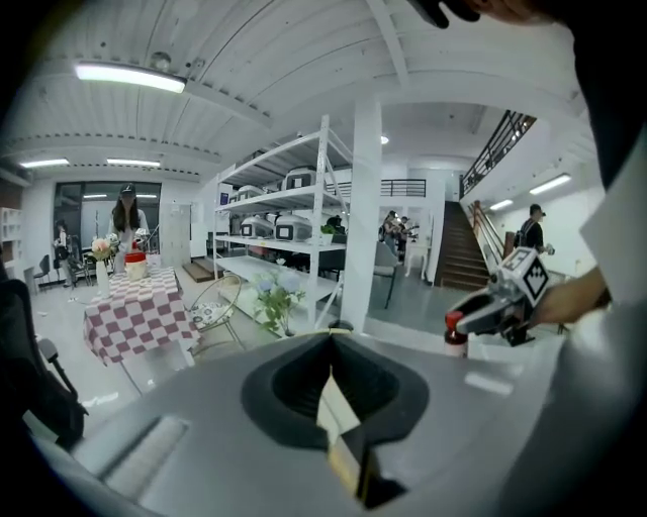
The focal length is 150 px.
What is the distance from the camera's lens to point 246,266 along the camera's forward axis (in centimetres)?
192.9

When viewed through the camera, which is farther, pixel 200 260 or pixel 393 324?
pixel 200 260

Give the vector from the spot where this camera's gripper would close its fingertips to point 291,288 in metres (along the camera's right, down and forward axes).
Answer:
(-0.103, 0.025, 0.283)

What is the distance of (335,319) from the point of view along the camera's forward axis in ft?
5.331

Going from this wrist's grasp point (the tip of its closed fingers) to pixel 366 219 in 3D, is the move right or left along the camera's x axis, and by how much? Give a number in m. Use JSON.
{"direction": "right", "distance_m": 0.333}

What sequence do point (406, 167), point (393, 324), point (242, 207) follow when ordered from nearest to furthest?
point (393, 324) < point (242, 207) < point (406, 167)

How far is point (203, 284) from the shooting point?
2.598 m

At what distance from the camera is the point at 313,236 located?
40.28 inches

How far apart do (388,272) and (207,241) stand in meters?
5.118

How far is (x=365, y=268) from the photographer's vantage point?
136.7 centimetres

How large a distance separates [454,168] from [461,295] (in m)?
6.411

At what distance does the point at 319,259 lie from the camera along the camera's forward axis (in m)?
1.801

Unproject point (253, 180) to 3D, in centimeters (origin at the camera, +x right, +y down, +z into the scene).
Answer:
(-105.1, -111.2, 189.3)

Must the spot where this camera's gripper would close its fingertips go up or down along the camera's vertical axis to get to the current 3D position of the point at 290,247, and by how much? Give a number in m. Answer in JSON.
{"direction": "up", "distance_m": 0.136}

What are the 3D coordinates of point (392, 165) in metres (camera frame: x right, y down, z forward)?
(3.015, -4.356, 6.120)

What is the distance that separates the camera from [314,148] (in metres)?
1.135

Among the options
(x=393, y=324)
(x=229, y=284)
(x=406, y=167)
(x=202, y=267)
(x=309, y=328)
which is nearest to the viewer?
(x=309, y=328)

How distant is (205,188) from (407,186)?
774.0 cm

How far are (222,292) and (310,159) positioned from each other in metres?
2.213

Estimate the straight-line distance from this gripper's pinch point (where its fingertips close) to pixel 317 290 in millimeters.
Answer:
1318

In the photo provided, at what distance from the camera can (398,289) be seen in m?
2.471

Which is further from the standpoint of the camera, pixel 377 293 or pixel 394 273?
pixel 377 293

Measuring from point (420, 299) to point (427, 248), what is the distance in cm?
153.3

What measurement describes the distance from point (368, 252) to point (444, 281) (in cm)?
240.7

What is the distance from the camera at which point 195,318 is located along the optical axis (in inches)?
35.96

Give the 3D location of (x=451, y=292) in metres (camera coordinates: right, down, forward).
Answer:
(2.274, 0.621, 2.326)

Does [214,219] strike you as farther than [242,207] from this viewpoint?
Yes
